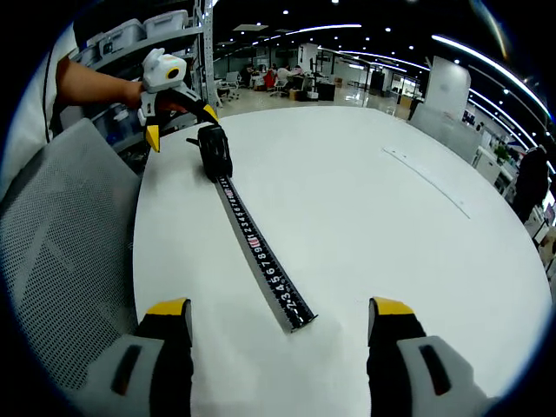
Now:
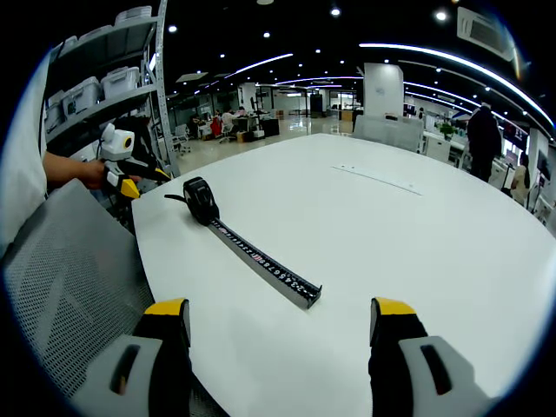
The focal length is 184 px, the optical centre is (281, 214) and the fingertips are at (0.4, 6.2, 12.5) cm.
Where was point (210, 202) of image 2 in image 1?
[224, 156]
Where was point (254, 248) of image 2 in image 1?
[255, 226]
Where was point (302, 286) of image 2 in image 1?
[295, 303]
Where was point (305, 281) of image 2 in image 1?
[300, 298]
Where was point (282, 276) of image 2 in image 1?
[275, 280]
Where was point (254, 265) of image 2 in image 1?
[247, 251]
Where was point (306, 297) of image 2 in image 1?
[292, 321]
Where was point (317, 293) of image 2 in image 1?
[309, 320]
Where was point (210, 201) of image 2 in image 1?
[224, 155]
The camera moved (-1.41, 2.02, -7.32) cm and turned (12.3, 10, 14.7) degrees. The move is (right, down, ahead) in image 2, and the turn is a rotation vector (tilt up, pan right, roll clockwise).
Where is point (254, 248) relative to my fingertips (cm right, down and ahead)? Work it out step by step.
Match in image 1: (255, 226)
Lens distortion: small
With the camera's turn undone = (255, 226) rotated by (-12.3, -10, -14.7) degrees = (229, 279)
Shift in y = 279 - 248 = 31 px
Pixels from centre = 279 - 214 = 65 px
Depth = (focal length * move down - pixels from centre * move ahead) / shift = (184 * 2.02 - 65 * (-7.32)) / 31 = (371.68 - (-475.8)) / 31 = 847.48 / 31 = 27.3 cm
Right of the camera = (x - centre x) * depth / focal length = (254 - 281) * 27.3 / 184 = -4.0 cm
Down from the camera = (y - centre y) * depth / focal length = (248 - 214) * 27.3 / 184 = 5.0 cm
Offset = (right, down, depth) - fingertips = (-4.0, 5.0, 27.3) - (0.4, 6.2, 12.5) = (-4.4, -1.2, 14.8) cm
Between the fingers? no
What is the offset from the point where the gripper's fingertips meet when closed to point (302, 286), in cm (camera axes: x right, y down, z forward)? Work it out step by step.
Match in image 1: (295, 303)
Lens distortion: small
With the camera's turn undone = (295, 303) rotated by (-12.3, -10, -14.7) degrees = (293, 353)
Shift in y = 353 - 286 = 67 px
Pixels from centre = 353 - 214 = 139 px
Depth = (focal length * move down - pixels from centre * move ahead) / shift = (184 * 2.02 - 139 * (-7.32)) / 67 = (371.68 - (-1017.48)) / 67 = 1389.16 / 67 = 20.7 cm
Right of the camera: about 2.6 cm
Down from the camera: about 8.5 cm
Offset = (right, down, depth) - fingertips = (2.6, 8.5, 20.7) - (0.4, 6.2, 12.5) = (2.2, 2.3, 8.2) cm
Between the fingers? no
